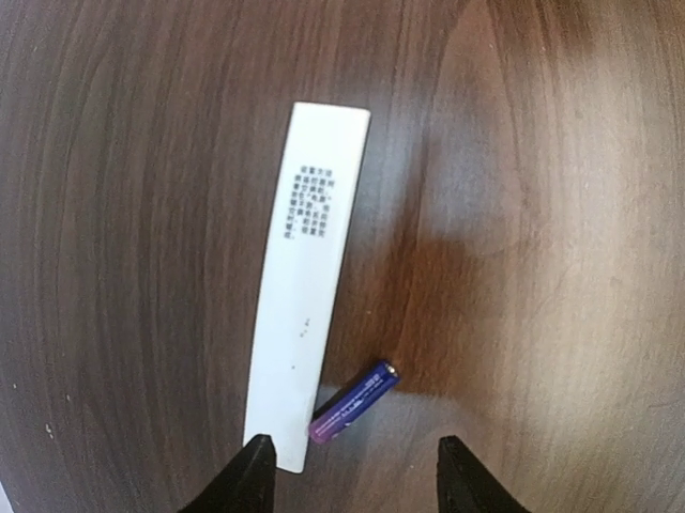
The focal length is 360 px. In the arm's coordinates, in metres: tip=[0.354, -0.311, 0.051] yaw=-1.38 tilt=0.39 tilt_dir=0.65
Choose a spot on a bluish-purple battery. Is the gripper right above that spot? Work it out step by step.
Bluish-purple battery: at (381, 378)
Where the gripper would land: (372, 404)
Gap right in the picture ≈ 0.003 m
Gap up in the picture ≈ 0.011 m
Picture right, in the arm's axes = (cos(yaw), sin(yaw)) = (cos(-1.38), sin(-1.38)) = (0.190, -0.982)
Picture up, in the arm's axes = (-sin(yaw), cos(yaw)) = (0.982, 0.190)
Move = gap right · picture right + gap up · picture up = 0.003 · (0.190, -0.982) + 0.011 · (0.982, 0.190) = (0.011, -0.001) m
New position = tip + move = (0.354, -0.311) + (0.011, -0.001) = (0.365, -0.312) m
Distance to move = √(0.011² + (-0.001)²) = 0.011 m
Lined up (within 0.02 m)? 0.011 < 0.02, so yes
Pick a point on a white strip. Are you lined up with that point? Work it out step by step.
White strip: at (326, 134)
Where the gripper would land: (372, 404)
Gap right in the picture ≈ -0.017 m
Gap up in the picture ≈ 0.098 m
Picture right, in the arm's axes = (cos(yaw), sin(yaw)) = (cos(-1.38), sin(-1.38)) = (0.190, -0.982)
Picture up, in the arm's axes = (-sin(yaw), cos(yaw)) = (0.982, 0.190)
Move = gap right · picture right + gap up · picture up = -0.017 · (0.190, -0.982) + 0.098 · (0.982, 0.190) = (0.093, 0.035) m
New position = tip + move = (0.354, -0.311) + (0.093, 0.035) = (0.447, -0.276) m
Distance to move = √(0.093² + 0.035²) = 0.099 m
Lined up (within 0.02 m)? 0.099 ≥ 0.02, so no
